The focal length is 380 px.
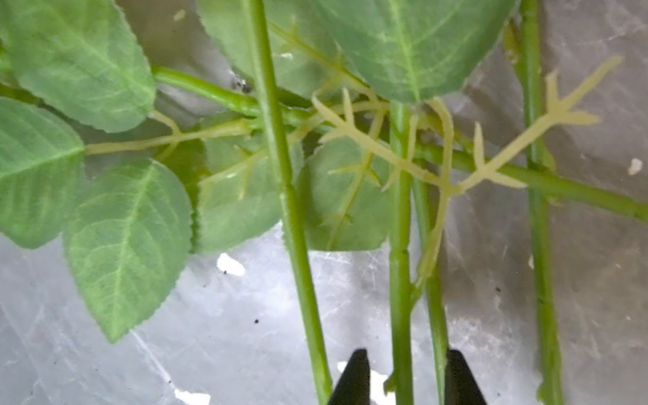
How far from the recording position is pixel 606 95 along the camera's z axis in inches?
3.51

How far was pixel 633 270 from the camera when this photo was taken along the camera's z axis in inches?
3.87

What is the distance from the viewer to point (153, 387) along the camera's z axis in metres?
0.17

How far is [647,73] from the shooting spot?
8.4 centimetres

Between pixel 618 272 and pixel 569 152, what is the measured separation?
0.121 ft

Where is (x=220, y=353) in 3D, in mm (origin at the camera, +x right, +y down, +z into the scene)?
(-35, 50, 154)

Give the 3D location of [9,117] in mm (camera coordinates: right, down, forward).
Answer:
(-84, -23, 120)

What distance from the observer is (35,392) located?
0.19 meters

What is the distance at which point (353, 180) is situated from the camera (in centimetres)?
10.0

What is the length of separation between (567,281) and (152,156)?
12.5 centimetres

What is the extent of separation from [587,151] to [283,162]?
0.08 meters

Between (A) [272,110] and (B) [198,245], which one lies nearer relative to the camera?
(A) [272,110]

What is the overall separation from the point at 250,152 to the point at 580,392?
4.79 inches

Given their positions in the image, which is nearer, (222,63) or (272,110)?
(272,110)

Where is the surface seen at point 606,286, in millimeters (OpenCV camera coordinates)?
(84, 24, 102)

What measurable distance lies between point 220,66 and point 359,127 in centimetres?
5.5

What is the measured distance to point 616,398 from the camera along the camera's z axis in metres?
0.11

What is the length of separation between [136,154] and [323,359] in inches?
2.96

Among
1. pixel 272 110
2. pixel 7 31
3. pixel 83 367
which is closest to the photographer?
pixel 272 110

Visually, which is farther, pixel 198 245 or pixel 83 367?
pixel 83 367

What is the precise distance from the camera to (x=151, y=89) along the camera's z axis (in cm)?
10.9

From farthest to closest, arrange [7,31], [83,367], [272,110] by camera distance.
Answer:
[83,367] > [7,31] > [272,110]

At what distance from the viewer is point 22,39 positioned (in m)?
0.11
